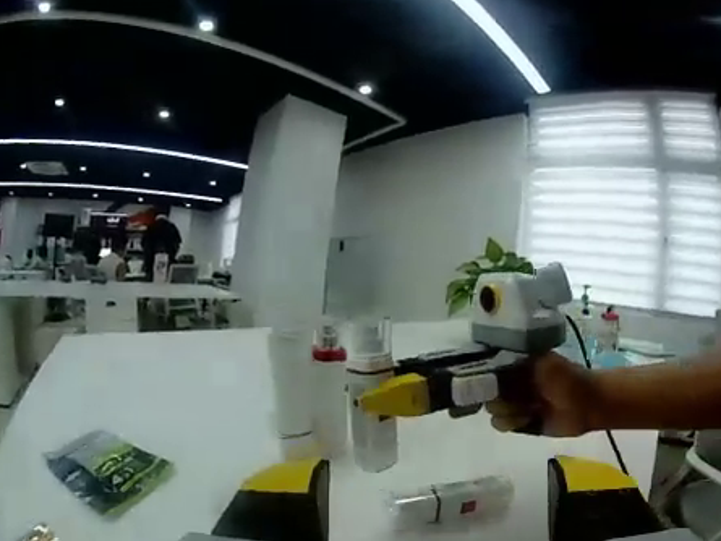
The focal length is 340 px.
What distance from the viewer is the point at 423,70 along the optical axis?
8.546 feet

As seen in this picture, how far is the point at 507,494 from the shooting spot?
253 mm

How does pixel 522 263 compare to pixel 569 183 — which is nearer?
pixel 522 263

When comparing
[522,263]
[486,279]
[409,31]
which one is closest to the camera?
[486,279]

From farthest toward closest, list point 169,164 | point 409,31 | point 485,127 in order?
point 169,164 > point 485,127 > point 409,31

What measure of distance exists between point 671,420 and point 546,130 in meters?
2.88

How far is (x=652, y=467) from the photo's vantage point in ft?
0.85

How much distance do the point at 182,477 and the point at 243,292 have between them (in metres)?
2.85

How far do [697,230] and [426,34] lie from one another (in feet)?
7.93

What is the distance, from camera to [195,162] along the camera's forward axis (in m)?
5.01

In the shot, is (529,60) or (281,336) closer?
(281,336)

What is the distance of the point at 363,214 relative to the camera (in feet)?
12.84

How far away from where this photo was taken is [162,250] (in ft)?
9.67

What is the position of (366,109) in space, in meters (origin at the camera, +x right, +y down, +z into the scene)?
(0.000, -1.709, 3.374)

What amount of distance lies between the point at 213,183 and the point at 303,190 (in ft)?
12.01

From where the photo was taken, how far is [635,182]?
1830 millimetres

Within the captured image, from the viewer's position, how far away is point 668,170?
1.63m

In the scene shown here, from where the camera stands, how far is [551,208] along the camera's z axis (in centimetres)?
234.4

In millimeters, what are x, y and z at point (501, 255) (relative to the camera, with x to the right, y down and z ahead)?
(514, -63, 1189)

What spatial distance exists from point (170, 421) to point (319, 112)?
10.306 feet

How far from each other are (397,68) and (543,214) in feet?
5.82

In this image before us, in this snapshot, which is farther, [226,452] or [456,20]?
[456,20]

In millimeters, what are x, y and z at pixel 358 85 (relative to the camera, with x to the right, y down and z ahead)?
(-94, -1727, 2883)
